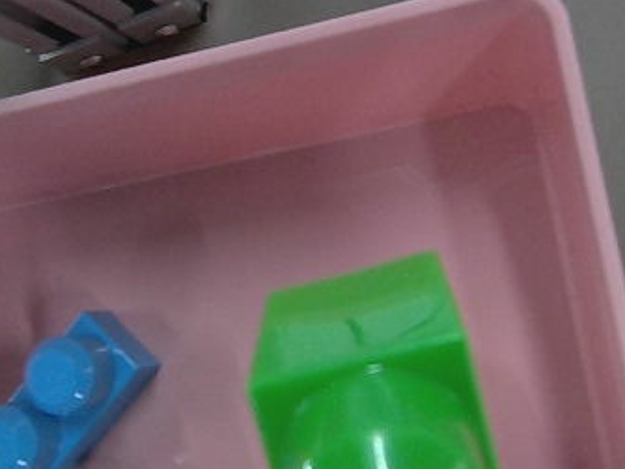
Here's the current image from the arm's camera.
**Find which of point (64, 449) and point (68, 131) lies farther from the camera.**
point (64, 449)

**Find which of point (545, 408) and point (402, 284) lies farther from the camera.**
point (545, 408)

**Find which of point (310, 184) and point (336, 101) lies farther from the camera.**
point (310, 184)

**Tell me the distance from the viewpoint to point (112, 350). Answer in mm. A rough figure will do.**
316 mm

